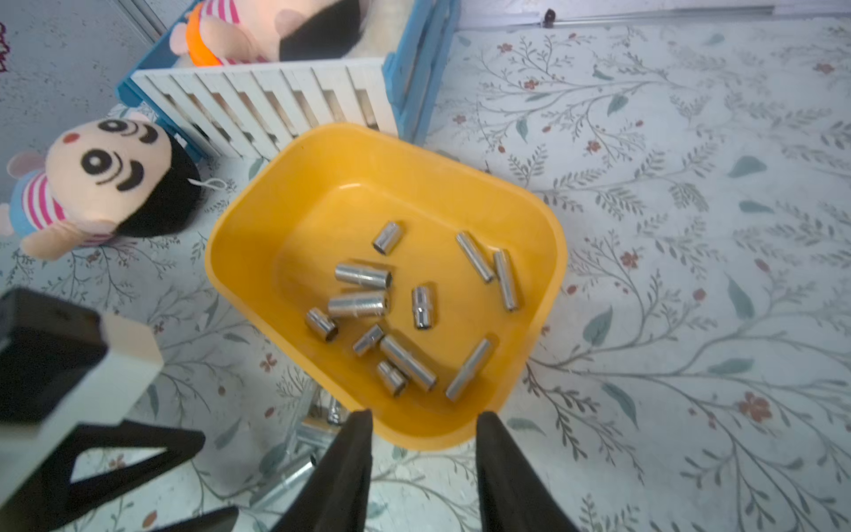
To get the tool pointing straight at the storage box at pixel (237, 111), which way do I go and by how much in mm? Reply in plain English.
I'd say 191 millimetres to the left and 79 millimetres up.
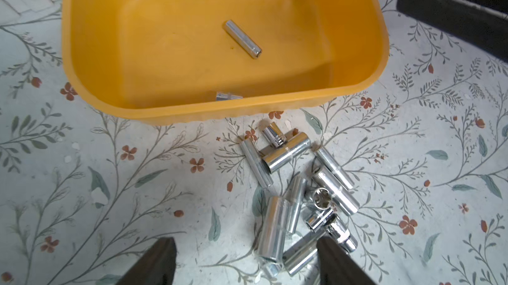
To get the tool pointing straight at the shallow yellow plastic storage box at pixel (151, 54), which way do I go and by how much in mm? Reply in plain English.
I'd say 99 millimetres to the left and 56 millimetres up.
